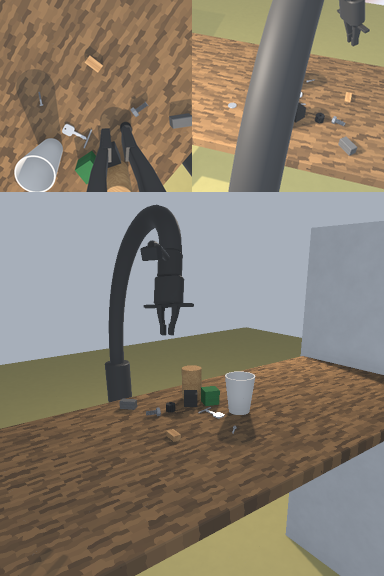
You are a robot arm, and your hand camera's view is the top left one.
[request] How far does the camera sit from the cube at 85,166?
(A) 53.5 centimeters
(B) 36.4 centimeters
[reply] (B)
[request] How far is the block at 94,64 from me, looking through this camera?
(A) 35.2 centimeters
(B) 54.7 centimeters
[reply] (A)
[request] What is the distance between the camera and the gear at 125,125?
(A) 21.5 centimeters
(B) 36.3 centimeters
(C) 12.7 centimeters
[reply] (B)
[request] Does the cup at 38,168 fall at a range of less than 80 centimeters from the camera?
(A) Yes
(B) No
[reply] (A)
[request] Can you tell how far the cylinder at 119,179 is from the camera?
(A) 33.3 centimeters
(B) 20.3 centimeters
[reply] (A)
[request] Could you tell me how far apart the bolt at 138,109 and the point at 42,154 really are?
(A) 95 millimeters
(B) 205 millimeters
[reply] (B)
